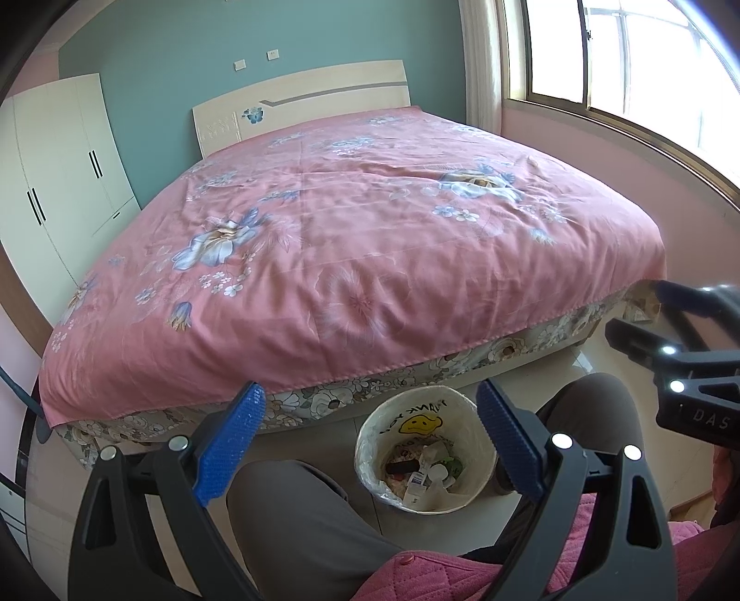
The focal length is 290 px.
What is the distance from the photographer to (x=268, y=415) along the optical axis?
0.483 m

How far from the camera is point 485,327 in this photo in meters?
0.442

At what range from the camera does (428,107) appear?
2016 mm

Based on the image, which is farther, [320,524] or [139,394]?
[139,394]

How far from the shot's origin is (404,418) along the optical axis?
59.7 cm

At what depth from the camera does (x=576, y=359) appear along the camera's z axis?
2.675 feet

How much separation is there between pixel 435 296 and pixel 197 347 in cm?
36.5

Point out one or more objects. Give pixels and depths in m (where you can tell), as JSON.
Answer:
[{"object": "window", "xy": [624, 59]}, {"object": "white trash bin", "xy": [370, 467]}, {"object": "white wardrobe", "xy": [59, 157]}, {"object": "pink flowered cover", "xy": [352, 240], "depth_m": 0.446}]

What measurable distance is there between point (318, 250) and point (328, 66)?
7.270ft

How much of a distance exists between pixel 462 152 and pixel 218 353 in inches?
34.86

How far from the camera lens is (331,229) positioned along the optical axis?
0.488m

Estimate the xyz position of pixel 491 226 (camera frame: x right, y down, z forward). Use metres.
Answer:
(0.205, -0.140, 0.450)

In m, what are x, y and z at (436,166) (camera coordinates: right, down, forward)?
(0.173, -0.384, 0.694)

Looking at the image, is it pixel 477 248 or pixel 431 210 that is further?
pixel 431 210

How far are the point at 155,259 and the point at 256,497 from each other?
0.612 m

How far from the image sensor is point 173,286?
43.1 centimetres

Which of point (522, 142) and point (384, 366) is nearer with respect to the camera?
point (384, 366)

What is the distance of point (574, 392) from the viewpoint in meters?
0.332
